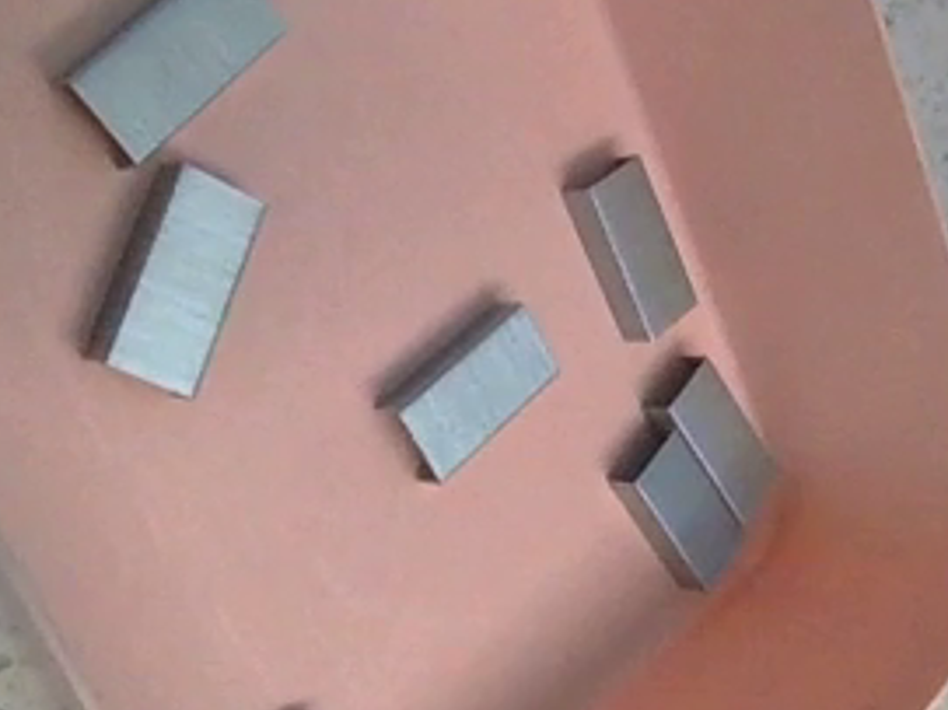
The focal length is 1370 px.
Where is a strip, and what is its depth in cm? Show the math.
Position in the image: (169, 64)
Opposite edges: (141, 15), (213, 96)
Apparent size = √((213 - 141)² + (96 - 15)²) = 108 px
Real size ≈ 1.2 cm
Depth = focal length × real size / apparent size = 1370 × 1.2 / 108 = 15.2 cm
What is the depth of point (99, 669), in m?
0.161
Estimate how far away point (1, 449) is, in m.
0.154
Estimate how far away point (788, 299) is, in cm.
21.4
